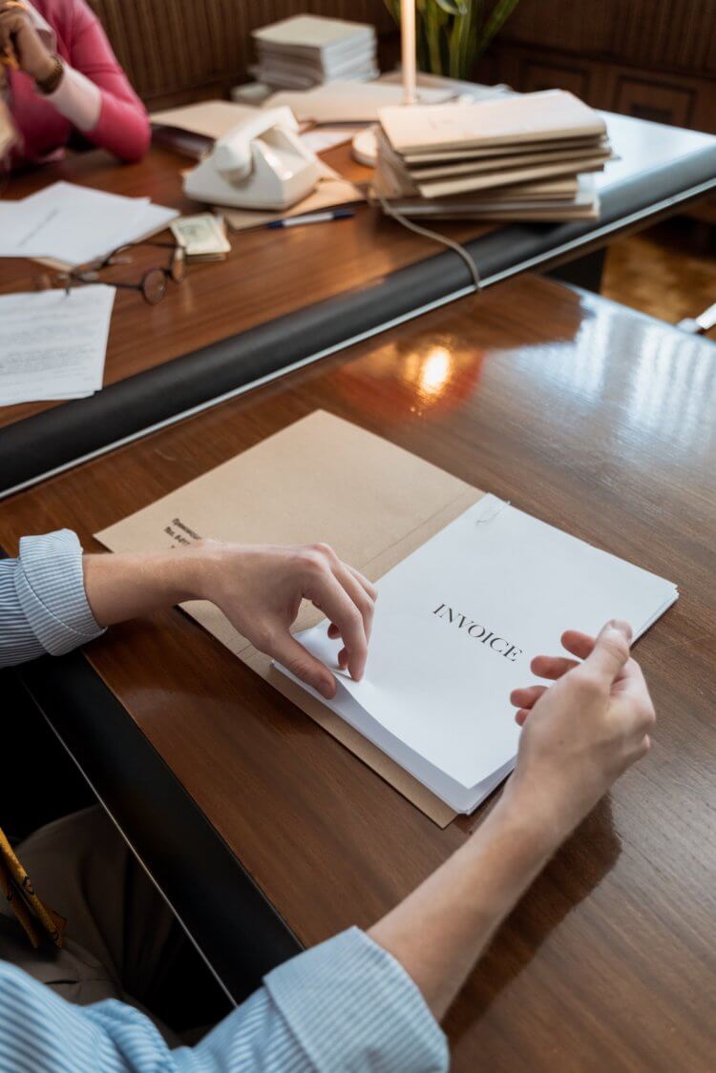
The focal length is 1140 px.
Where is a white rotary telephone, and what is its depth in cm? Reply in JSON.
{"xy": [257, 165], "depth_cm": 159.9}
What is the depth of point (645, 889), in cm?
80.1
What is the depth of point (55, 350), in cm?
131.2
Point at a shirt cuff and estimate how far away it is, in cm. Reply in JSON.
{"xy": [54, 591], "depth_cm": 99.3}
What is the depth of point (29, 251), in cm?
154.5
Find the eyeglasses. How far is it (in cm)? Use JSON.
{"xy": [145, 282], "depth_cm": 143.5}
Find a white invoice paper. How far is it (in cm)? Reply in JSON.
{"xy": [477, 641], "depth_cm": 95.5}
